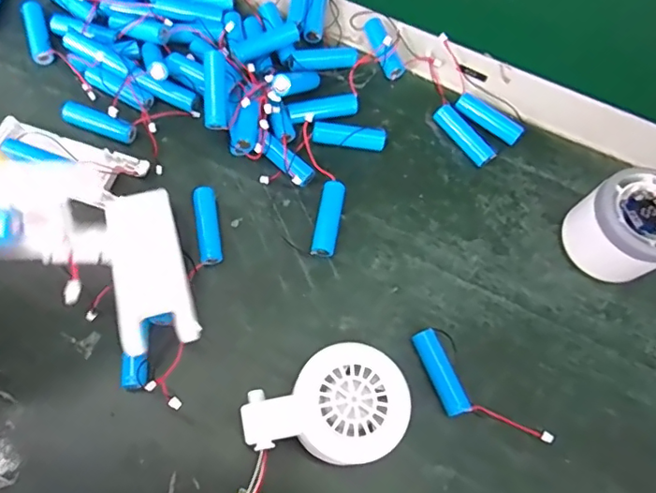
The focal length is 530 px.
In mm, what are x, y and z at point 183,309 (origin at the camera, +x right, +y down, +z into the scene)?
(-82, 36, 295)

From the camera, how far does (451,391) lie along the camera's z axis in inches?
12.28

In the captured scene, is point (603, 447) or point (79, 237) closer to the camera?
point (79, 237)

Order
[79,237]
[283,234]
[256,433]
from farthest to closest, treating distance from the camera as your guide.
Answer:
[283,234]
[256,433]
[79,237]

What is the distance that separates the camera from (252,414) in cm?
27.6

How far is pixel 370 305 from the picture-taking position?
0.340m

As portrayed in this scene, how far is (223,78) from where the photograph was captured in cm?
35.2

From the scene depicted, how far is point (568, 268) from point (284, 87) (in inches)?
8.86

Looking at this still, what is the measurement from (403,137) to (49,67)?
268mm

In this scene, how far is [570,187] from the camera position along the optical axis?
38.3 centimetres

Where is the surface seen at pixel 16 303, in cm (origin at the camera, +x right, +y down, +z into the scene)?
(-19.2, 3.5, 31.2)

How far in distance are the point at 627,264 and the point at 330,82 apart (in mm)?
238

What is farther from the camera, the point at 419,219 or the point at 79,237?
the point at 419,219

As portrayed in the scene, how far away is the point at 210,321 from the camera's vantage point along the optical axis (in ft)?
1.072

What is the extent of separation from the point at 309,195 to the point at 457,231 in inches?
4.07

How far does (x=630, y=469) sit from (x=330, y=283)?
200mm

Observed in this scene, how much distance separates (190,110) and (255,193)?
7.8cm

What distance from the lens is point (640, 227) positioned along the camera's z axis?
12.81 inches

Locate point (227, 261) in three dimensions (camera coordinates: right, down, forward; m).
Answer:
(-0.066, 0.009, 0.341)

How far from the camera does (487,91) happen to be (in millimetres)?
410

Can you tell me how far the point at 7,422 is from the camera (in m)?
0.288

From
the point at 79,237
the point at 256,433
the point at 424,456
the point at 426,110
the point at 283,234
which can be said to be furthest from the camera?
the point at 426,110

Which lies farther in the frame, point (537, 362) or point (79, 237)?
point (537, 362)
